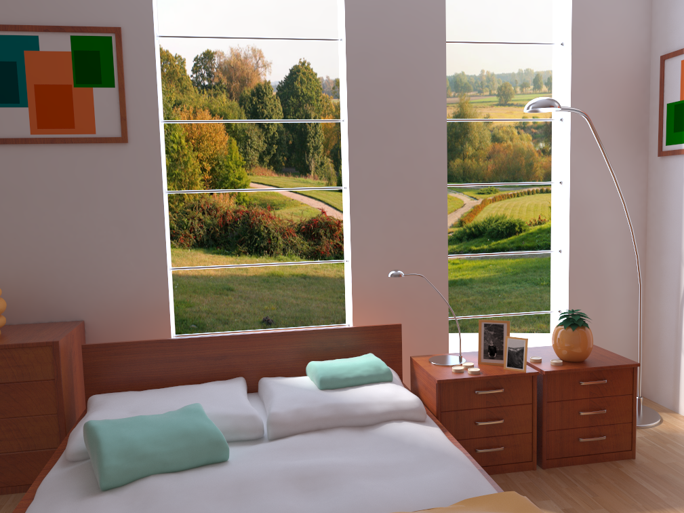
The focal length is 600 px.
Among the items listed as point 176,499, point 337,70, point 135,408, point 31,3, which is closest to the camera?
point 176,499

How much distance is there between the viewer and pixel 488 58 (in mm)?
4939

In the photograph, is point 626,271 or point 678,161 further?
point 626,271

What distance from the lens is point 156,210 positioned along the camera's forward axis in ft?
9.30

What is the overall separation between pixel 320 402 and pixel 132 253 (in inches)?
47.5

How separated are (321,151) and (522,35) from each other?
1.88 meters

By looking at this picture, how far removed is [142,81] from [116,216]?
64cm

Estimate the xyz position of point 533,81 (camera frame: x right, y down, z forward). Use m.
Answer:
(1.57, -1.43, 4.91)

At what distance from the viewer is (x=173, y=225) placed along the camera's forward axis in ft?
15.8

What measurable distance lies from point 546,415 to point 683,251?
1223mm

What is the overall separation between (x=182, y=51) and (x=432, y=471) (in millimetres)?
3954

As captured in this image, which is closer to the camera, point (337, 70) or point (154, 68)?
point (154, 68)

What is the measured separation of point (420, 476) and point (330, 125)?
143 inches

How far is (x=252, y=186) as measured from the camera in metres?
4.96

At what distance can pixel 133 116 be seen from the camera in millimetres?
2778

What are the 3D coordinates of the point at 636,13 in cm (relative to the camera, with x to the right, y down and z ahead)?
(156, -128, 317)

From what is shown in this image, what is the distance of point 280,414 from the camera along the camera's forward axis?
2190 millimetres

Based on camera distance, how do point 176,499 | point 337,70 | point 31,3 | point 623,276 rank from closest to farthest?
point 176,499
point 31,3
point 623,276
point 337,70

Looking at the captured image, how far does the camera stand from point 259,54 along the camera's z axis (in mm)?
4870

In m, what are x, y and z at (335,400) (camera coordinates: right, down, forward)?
(-0.03, 0.55, 2.29)

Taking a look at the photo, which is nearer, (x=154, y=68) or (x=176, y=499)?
(x=176, y=499)

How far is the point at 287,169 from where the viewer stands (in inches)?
197

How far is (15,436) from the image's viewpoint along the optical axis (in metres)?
2.43
